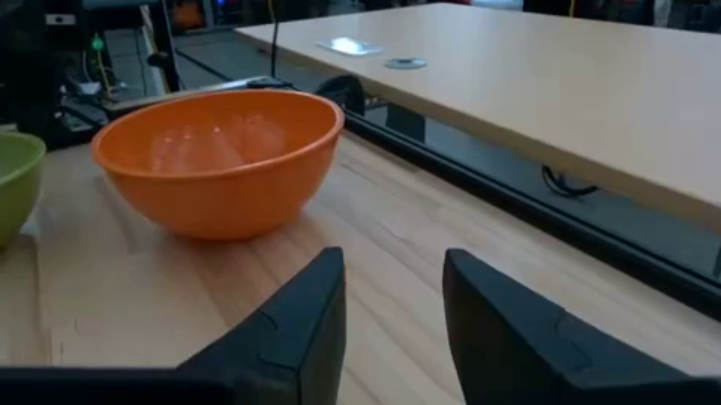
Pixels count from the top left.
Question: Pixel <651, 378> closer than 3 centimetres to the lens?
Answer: no

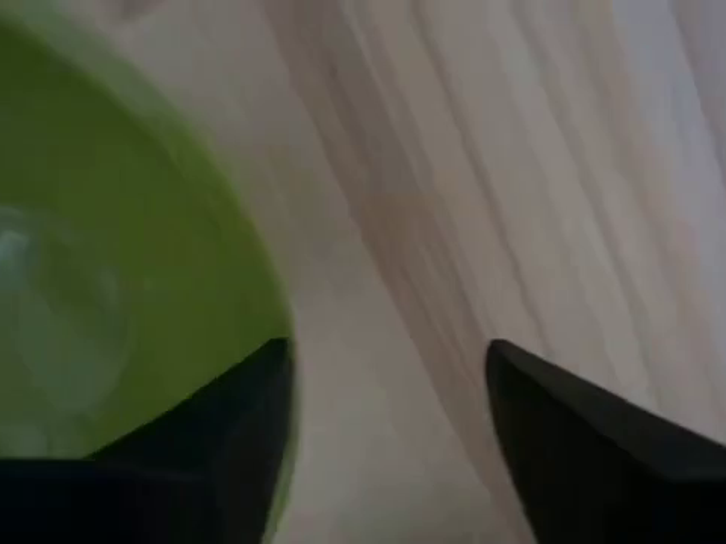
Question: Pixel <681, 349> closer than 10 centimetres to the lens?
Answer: no

